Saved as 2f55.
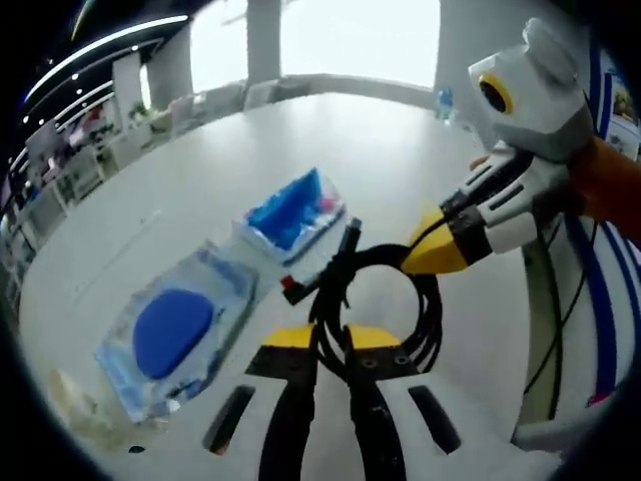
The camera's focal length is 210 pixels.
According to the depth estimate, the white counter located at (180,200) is thirty-two centimetres from the camera.
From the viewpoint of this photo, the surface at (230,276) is twenty centimetres away.
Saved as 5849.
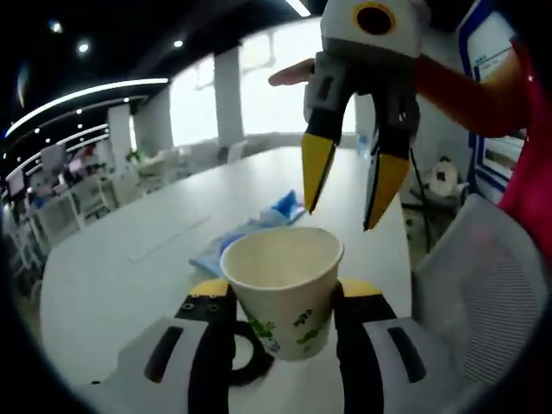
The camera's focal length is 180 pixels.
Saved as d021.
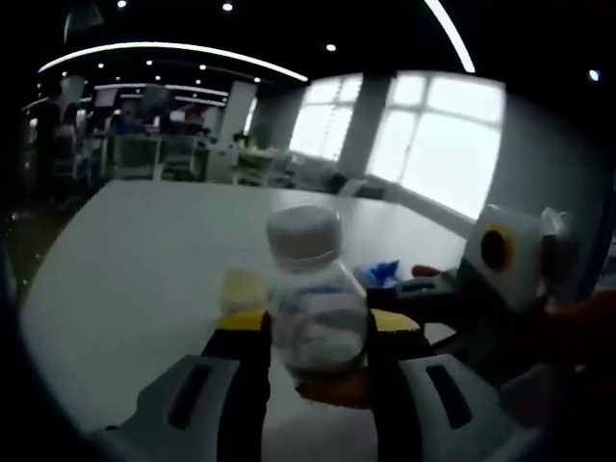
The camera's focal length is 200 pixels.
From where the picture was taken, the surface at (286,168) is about two hundred eighty centimetres away.
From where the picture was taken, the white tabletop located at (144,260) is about thirty centimetres away.
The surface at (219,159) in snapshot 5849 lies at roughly two hundred fifty-two centimetres from the camera.
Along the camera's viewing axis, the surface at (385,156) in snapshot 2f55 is forty-six centimetres out.
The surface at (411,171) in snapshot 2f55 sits forty-one centimetres from the camera.
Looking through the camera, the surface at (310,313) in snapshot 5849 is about eight centimetres away.
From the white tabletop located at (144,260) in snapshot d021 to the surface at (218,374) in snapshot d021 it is forty centimetres.
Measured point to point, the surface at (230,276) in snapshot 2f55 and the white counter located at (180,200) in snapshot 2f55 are twenty-four centimetres apart.
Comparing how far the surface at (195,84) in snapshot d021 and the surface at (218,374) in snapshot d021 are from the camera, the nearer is the surface at (218,374) in snapshot d021.
